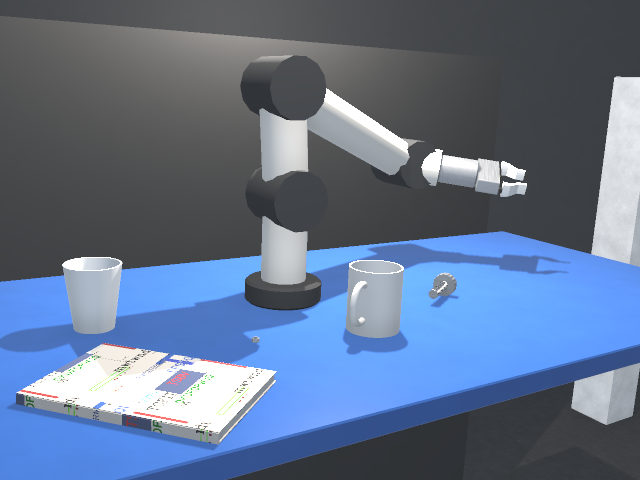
<question>Judging by depth only, is the mug near [374, 298] nearer to the viewer than the point at [195, 27]? Answer yes or no.</question>
<answer>yes</answer>
<question>What's the distance from my viewpoint to the bolt near [443, 285]? (Unit: centimeters) Leave out the unit.</question>
<answer>116</answer>
<question>Which is at less depth: the cup near [93, 292] or the book near [152, 391]?</question>
<answer>book</answer>
<question>I want to know how far the point at [144, 197] is from the camera. (Unit: centimeters) Leave out the unit.</question>
<answer>132</answer>
<question>Which one is closer up, the point at [228, 442] or the point at [319, 290]?</question>
<answer>point at [228, 442]</answer>
<question>Estimate the camera's range to the point at [608, 298]. (Unit: centimeters) Leave out the unit.</question>
<answer>121</answer>
